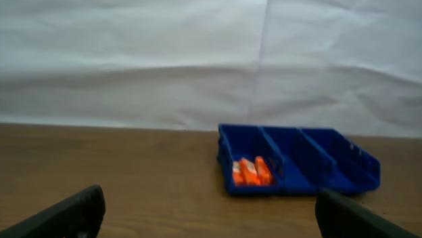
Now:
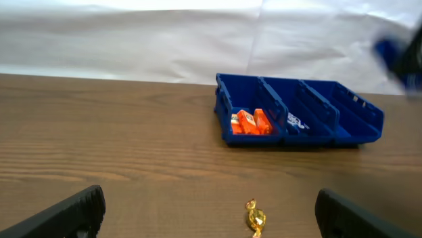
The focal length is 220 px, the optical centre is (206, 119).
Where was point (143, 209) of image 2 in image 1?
out of view
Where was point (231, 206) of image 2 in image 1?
out of view
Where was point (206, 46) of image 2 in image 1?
[208, 96]
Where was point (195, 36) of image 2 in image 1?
[198, 88]
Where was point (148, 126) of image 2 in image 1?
[154, 176]
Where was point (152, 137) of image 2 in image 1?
[157, 187]
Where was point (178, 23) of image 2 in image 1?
[182, 77]
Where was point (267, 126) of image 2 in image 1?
[267, 175]
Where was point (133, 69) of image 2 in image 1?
[140, 118]
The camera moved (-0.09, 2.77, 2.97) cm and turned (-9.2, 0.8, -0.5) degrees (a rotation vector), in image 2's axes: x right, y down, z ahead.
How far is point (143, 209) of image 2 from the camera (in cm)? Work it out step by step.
Match in image 1: out of view, so can't triangulate
Depth by eye: about 27.0 cm
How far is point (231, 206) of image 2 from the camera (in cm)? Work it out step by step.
Match in image 1: out of view, so can't triangulate
Depth by eye: about 28.7 cm
